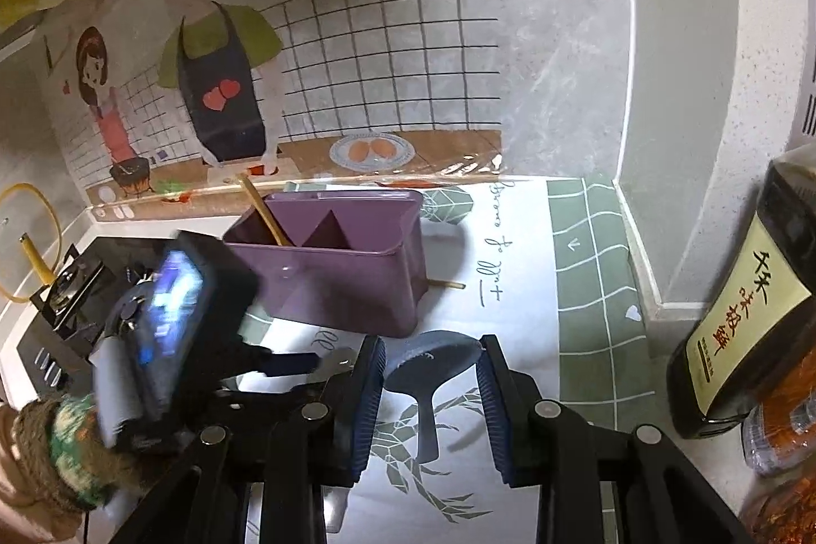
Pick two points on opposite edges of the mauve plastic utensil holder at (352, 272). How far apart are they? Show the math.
Physical size ≈ 13.6 cm
Opposite edges: (324, 191), (327, 326)
Size in pixels = √((327 - 324)² + (326 - 191)²) = 135 px
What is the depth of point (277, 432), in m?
0.066
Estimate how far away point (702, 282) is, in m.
0.217
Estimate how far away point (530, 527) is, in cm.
17.8
